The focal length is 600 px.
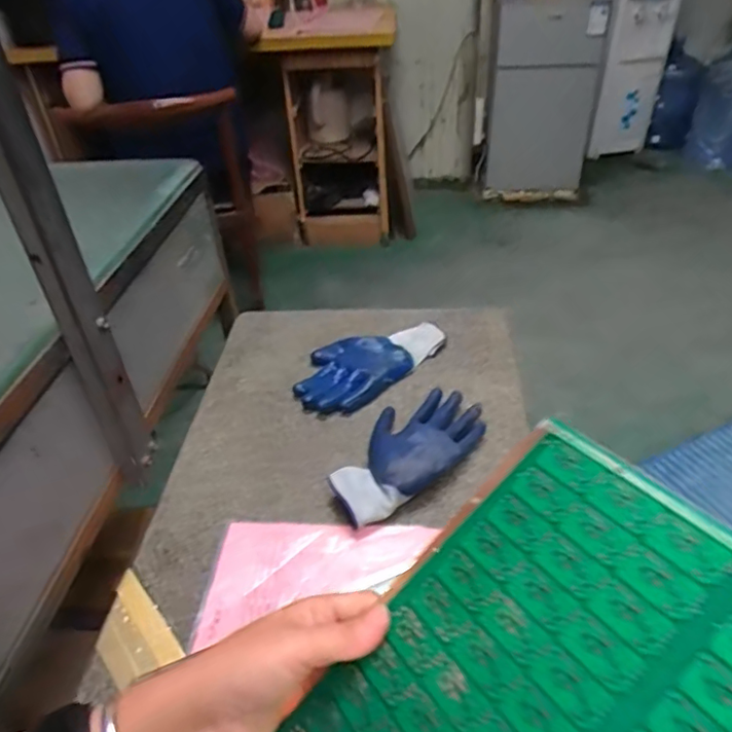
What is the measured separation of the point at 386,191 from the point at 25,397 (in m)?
1.626

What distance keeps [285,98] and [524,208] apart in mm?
1032

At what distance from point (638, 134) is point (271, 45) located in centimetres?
175.8

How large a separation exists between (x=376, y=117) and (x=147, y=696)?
176.2 cm

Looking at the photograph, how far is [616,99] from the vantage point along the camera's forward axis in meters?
2.431

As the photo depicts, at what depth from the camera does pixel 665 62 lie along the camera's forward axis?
240.1cm

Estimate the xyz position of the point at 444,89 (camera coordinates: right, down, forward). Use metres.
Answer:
(0.280, -0.982, 2.129)

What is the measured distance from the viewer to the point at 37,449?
484mm

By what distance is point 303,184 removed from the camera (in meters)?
1.853

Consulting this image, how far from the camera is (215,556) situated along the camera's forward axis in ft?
1.938

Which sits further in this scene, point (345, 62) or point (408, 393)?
point (345, 62)

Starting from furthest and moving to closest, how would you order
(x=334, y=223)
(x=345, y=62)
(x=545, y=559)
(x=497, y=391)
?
(x=334, y=223), (x=345, y=62), (x=497, y=391), (x=545, y=559)

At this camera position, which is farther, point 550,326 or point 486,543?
point 550,326

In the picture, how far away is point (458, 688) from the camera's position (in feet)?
0.984

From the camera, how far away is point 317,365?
80.7 centimetres

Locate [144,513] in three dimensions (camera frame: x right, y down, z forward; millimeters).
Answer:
(-225, 150, 607)

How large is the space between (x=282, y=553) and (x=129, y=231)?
368 millimetres

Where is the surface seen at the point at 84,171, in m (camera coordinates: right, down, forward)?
(-0.361, -0.250, 0.769)

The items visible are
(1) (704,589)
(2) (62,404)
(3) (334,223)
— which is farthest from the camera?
(3) (334,223)

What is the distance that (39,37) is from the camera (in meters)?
1.307

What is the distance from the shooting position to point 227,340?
858mm

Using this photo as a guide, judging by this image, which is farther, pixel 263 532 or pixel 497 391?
pixel 497 391

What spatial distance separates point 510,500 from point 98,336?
1.224 ft
